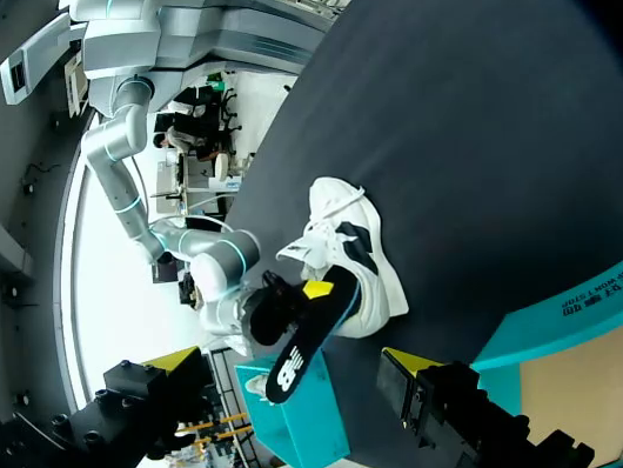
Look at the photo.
What distance separates the sneaker at (359, 247) from the camera? (Unit: cm) Tell me briefly. Answer: 37.0 cm from the camera.
Estimate the camera's range to point (151, 268). (Unit: cm) Tell me briefly. Answer: Estimated at 281.1 cm.
Of point (383, 248) and point (85, 236), which lies nearer to the camera? Tell me briefly. Answer: The nearer one is point (383, 248).
I'd like to know the distance between point (383, 248) and the sneaker at (359, 247). (Unit: cm) Tell me briefly. Answer: 5.5 cm or so.
Is point (415, 249) further away from the camera than point (352, 66)? Answer: nope
Camera distance of point (293, 438)? (Unit: cm) Tell me briefly. Answer: Looks like 40.3 cm.
